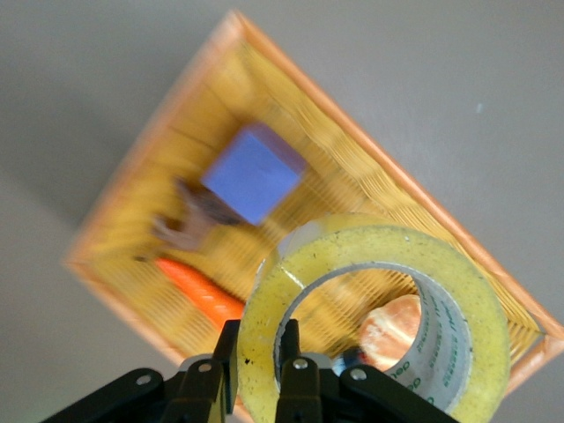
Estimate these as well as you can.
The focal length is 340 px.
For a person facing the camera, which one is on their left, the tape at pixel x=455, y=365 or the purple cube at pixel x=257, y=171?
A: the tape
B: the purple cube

A: the tape

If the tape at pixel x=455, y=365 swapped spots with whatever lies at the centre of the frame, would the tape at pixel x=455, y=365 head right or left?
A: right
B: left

B: left

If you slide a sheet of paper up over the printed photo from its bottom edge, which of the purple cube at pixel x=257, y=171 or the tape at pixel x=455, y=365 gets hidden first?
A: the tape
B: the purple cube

A: the tape

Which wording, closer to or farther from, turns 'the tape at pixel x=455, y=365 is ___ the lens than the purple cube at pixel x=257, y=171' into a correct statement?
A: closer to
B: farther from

A: closer to

